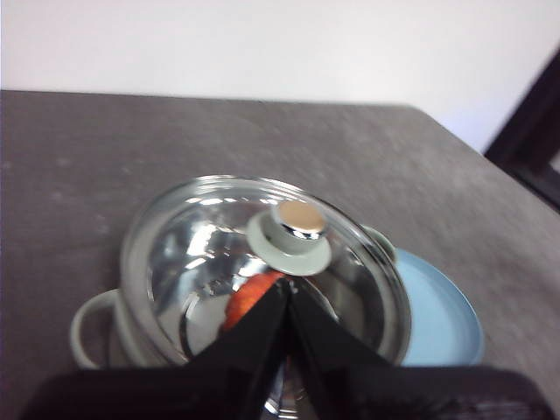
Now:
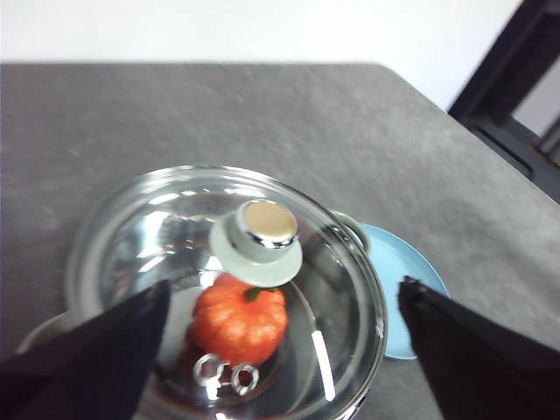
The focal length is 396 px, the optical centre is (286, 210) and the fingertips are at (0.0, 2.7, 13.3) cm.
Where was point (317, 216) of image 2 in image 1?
[344, 226]
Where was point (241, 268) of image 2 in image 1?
[274, 257]
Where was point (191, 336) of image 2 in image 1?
[223, 330]
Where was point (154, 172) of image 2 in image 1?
[200, 178]
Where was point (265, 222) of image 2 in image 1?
[297, 217]
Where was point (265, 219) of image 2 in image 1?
[297, 215]
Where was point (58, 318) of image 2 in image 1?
[107, 295]
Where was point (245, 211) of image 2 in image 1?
[280, 207]
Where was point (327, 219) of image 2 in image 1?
[354, 229]
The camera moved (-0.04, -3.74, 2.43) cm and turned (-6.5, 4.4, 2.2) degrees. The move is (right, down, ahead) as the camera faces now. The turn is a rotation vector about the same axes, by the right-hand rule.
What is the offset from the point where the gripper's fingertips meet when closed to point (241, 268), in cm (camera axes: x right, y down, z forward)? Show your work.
In image 1: (274, 257)
Lens distortion: small
Corrected for the turn = (274, 257) rotated by (6.5, -4.4, -2.2) degrees = (245, 213)
Shift in y = 213 - 268 = -55 px
Pixels from centre = 213 - 210 = 3 px
Depth = (focal length * move down - pixels from centre * move ahead) / shift = (396 * (-3.74) - 3 * 2.43) / (-55) = (-1481.04 - 7.29) / (-55) = -1488.33 / (-55) = 27.1 cm
Right of the camera = (x - centre x) * depth / focal length = (241 - 286) * 27.1 / 396 = -3.1 cm
Down from the camera = (y - centre y) * depth / focal length = (268 - 210) * 27.1 / 396 = 4.0 cm
From the fingertips = (right, down, depth) - fingertips = (-3.1, 4.0, 27.1) - (0.0, 2.7, 13.3) = (-3.1, 1.3, 13.8) cm
Between the fingers? no
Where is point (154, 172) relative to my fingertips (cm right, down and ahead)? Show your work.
In image 1: (200, 178)
Lens distortion: small
Corrected for the turn = (200, 178) rotated by (6.5, -4.4, -2.2) degrees = (164, 135)
Shift in y = 135 - 172 = -37 px
Pixels from centre = 135 - 210 = -75 px
Depth = (focal length * move down - pixels from centre * move ahead) / shift = (396 * (-3.74) - (-75) * 2.43) / (-37) = (-1481.04 - (-182.25)) / (-37) = -1298.79 / (-37) = 35.1 cm
Right of the camera = (x - centre x) * depth / focal length = (154 - 286) * 35.1 / 396 = -11.7 cm
Down from the camera = (y - centre y) * depth / focal length = (172 - 210) * 35.1 / 396 = -3.4 cm
From the fingertips = (right, down, depth) - fingertips = (-11.7, -3.4, 35.1) - (0.0, 2.7, 13.3) = (-11.7, -6.1, 21.8) cm
Between the fingers? no
